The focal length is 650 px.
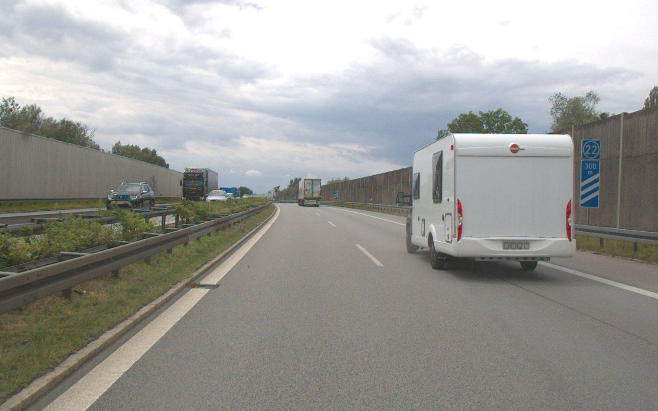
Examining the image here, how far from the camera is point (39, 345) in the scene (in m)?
5.74

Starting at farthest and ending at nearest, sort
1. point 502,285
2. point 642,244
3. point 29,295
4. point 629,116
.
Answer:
point 629,116 > point 642,244 > point 502,285 > point 29,295

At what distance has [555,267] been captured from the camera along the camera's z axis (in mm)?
12887

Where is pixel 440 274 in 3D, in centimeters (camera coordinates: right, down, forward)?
(215, 127, 1263)

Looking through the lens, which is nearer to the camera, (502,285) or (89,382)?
(89,382)

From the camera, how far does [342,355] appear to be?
6307 mm

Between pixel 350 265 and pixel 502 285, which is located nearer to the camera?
pixel 502 285

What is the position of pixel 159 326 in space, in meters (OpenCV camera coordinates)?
(-1.96, 1.33, 7.53)

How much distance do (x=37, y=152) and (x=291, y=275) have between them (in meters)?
35.8

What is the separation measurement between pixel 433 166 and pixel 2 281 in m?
10.2

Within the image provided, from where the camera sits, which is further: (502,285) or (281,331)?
(502,285)

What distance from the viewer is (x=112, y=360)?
597 centimetres

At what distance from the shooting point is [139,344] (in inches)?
261

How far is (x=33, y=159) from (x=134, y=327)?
127 ft

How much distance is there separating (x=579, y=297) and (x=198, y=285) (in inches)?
238

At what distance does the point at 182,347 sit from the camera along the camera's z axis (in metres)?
6.47

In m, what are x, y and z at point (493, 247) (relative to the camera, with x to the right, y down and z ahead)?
(2.72, 0.66, 10.80)

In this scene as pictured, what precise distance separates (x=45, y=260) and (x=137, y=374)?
257cm

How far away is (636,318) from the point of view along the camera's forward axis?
27.2 feet

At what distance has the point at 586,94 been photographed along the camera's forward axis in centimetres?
6493

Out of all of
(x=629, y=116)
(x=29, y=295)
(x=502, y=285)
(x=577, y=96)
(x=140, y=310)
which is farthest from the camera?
(x=577, y=96)

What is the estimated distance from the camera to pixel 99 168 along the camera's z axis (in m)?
56.8

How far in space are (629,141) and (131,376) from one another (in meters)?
20.1
